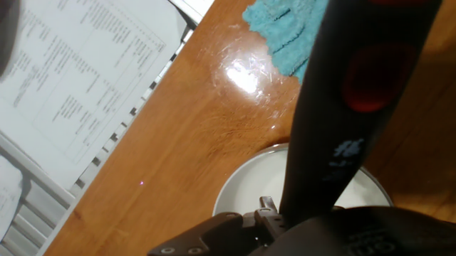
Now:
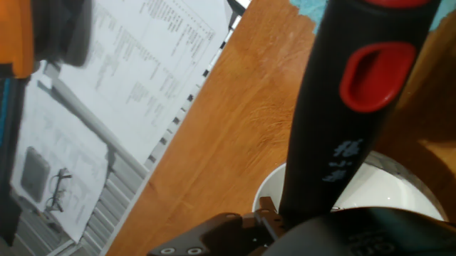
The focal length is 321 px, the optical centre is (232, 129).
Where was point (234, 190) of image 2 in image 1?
[179, 208]
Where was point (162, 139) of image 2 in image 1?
[95, 159]
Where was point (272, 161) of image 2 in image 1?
[222, 171]
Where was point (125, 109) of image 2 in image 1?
[50, 127]
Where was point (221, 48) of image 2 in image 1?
[171, 59]
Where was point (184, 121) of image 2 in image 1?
[124, 137]
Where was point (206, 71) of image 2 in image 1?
[154, 83]
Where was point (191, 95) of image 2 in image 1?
[134, 108]
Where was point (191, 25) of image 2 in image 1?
[139, 37]
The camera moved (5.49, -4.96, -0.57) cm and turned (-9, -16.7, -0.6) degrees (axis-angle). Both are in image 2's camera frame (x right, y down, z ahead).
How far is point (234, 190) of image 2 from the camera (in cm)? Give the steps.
Match in image 1: (179, 208)
Lens distortion: small
Corrected for the turn = (179, 208) rotated by (9, 16.7, 0.6) degrees = (273, 155)
Shift in x = 273 − 234 = 39 px
Pixels from centre = 273 − 232 = 41 px
Depth = (focal length × move right − pixels from centre × move ahead) / shift = (321 × 5.49 − 41 × (-0.57)) / 39 = (1762.29 − (-23.37)) / 39 = 1785.66 / 39 = 45.8 cm
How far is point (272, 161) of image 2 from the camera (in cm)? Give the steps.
Match in image 1: (222, 171)
Lens distortion: small
Corrected for the turn = (222, 171) rotated by (9, 16.7, 0.6) degrees = (317, 121)
Shift in x = 317 − 272 = 45 px
Pixels from centre = 317 − 232 = 85 px
Depth = (focal length × move right − pixels from centre × move ahead) / shift = (321 × 5.49 − 85 × (-0.57)) / 45 = (1762.29 − (-48.45)) / 45 = 1810.74 / 45 = 40.2 cm
